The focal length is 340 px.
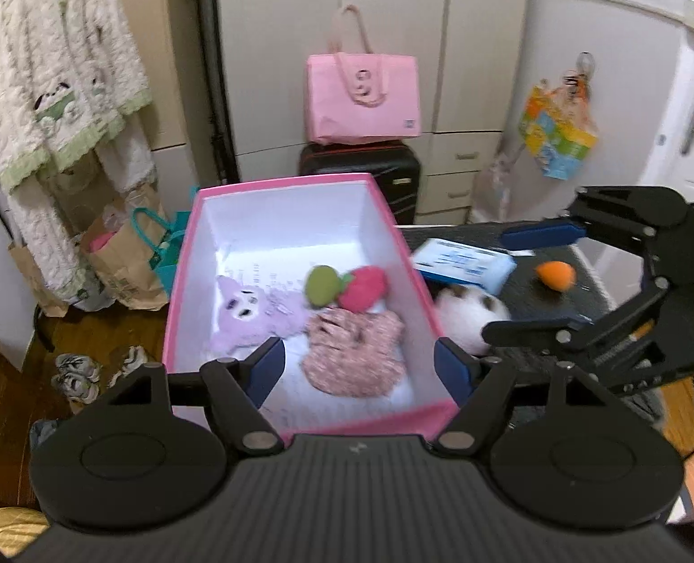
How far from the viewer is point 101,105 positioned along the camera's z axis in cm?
59.4

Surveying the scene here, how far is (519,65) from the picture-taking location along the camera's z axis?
94.8cm

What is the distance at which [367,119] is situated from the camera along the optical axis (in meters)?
0.856

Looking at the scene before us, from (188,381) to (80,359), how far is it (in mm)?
1290

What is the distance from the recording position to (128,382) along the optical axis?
3.14 inches

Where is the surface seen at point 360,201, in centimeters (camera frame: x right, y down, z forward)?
(1.7, -9.8, 40.4)

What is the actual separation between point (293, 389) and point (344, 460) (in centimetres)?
26.6

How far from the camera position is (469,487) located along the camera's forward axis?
0.145 feet

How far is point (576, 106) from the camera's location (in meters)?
0.728

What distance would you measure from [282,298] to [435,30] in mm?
986

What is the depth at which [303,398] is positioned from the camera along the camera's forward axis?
29.7cm

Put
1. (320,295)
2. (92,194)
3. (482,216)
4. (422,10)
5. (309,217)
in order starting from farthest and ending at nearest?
(482,216) > (92,194) > (422,10) > (309,217) > (320,295)

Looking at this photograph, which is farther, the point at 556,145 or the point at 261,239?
the point at 556,145

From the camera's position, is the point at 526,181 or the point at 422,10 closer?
the point at 422,10

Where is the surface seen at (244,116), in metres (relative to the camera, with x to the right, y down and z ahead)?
(-0.309, -0.486, 0.877)

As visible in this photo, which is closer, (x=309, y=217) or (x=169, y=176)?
(x=309, y=217)

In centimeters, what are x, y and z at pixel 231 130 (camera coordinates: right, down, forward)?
(-36.2, -46.3, 91.9)

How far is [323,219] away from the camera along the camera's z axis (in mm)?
416

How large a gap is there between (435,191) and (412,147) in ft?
0.829

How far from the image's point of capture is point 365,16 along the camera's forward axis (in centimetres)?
74.0

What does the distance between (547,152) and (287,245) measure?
86.6cm

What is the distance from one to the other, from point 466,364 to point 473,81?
1.199m

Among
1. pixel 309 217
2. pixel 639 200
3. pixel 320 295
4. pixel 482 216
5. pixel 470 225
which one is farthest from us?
pixel 482 216
